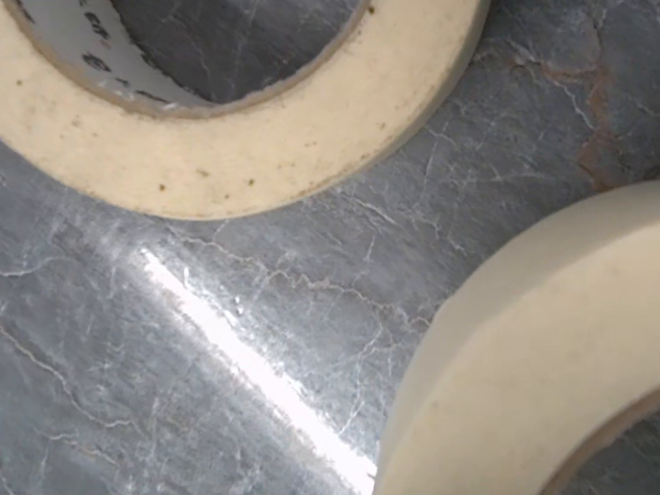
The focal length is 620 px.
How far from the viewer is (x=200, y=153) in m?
0.123

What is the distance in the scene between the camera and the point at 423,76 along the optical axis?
11.0 centimetres

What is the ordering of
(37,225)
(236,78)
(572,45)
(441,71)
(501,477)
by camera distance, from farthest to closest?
1. (37,225)
2. (236,78)
3. (572,45)
4. (441,71)
5. (501,477)

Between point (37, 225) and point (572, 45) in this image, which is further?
point (37, 225)

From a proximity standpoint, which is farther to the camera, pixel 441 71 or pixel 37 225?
pixel 37 225

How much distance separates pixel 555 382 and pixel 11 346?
15.5cm

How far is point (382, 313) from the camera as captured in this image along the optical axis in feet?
0.517

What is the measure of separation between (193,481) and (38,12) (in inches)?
4.52

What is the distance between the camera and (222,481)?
0.581ft

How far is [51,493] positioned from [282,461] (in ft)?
0.218

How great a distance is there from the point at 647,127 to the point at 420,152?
0.176ft

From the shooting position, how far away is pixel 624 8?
0.129 meters

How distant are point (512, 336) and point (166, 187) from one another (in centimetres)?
7.5

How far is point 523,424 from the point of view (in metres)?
0.080

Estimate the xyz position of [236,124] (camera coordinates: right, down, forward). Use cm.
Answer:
(-1.7, -2.2, 12.0)

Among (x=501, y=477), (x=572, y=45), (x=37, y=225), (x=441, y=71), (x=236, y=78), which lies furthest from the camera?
(x=37, y=225)

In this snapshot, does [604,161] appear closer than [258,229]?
Yes

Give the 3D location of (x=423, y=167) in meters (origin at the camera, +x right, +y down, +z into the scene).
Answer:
(0.024, -0.019, 0.148)

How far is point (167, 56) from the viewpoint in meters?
0.159

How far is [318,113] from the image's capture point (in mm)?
116

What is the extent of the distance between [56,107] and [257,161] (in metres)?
0.041

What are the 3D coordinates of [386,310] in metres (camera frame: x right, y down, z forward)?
(0.015, 0.014, 0.157)

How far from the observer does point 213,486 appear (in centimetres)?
17.8
